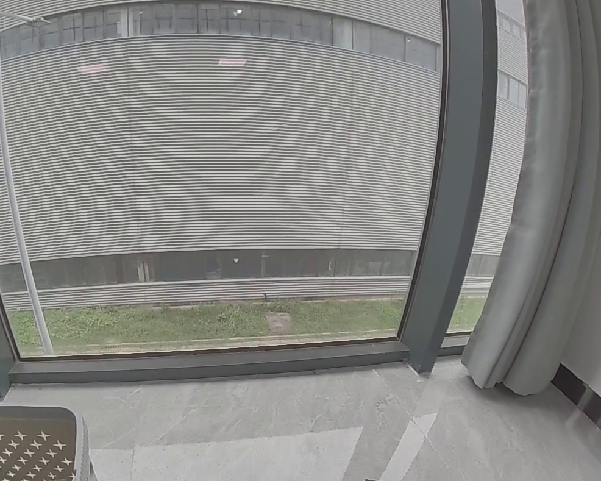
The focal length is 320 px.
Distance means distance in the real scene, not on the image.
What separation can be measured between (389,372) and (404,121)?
0.84m

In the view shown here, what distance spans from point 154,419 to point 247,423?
10.35 inches

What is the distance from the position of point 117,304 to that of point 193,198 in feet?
1.33

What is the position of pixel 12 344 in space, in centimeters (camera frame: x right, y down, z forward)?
(-94.1, 29.9, 72.4)

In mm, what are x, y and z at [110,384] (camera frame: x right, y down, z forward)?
(-588, 440, 802)

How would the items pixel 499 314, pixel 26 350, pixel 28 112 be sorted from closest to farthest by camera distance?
pixel 28 112 → pixel 26 350 → pixel 499 314

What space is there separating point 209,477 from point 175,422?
0.679 feet

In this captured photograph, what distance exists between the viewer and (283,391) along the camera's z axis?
36.03 inches

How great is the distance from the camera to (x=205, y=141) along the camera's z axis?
2.775 ft

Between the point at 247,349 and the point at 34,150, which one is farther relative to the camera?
the point at 247,349

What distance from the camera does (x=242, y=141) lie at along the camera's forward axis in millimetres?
882

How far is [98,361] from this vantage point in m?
0.83

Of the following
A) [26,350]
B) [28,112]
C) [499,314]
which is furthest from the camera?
[499,314]

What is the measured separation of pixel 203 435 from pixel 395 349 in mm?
781

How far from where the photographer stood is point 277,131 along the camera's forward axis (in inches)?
35.79

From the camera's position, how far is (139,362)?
871 millimetres

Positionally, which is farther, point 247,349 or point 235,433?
point 247,349

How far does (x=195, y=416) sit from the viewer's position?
748 millimetres

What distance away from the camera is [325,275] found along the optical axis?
1.07m

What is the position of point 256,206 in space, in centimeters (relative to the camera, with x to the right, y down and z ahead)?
(-12.3, -9.9, 94.0)

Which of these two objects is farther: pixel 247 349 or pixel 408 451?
pixel 247 349

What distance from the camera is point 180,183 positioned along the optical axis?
84.7 cm

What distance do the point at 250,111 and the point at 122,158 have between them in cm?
36.5
